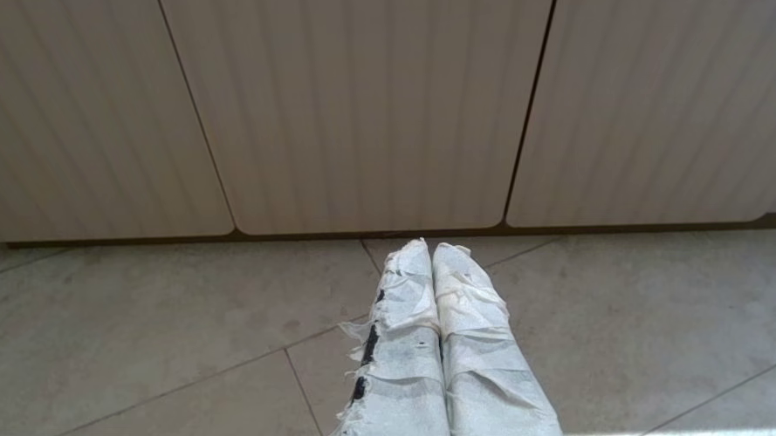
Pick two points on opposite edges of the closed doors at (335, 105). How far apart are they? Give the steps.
Actual size ≈ 41.9 cm
Endpoints: (195, 105), (525, 105)
Size in the image = 525 − 195 = 330 px
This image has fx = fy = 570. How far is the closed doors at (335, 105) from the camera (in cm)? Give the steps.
Distance from the camera = focal length × actual size ÷ size in the image = 570 × 41.9 ÷ 330 = 72.4 cm
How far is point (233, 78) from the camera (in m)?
0.681
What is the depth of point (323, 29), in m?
0.632
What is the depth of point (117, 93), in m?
0.692
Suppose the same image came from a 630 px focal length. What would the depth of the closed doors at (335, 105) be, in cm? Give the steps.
Distance from the camera = focal length × actual size ÷ size in the image = 630 × 41.9 ÷ 330 = 80.0 cm
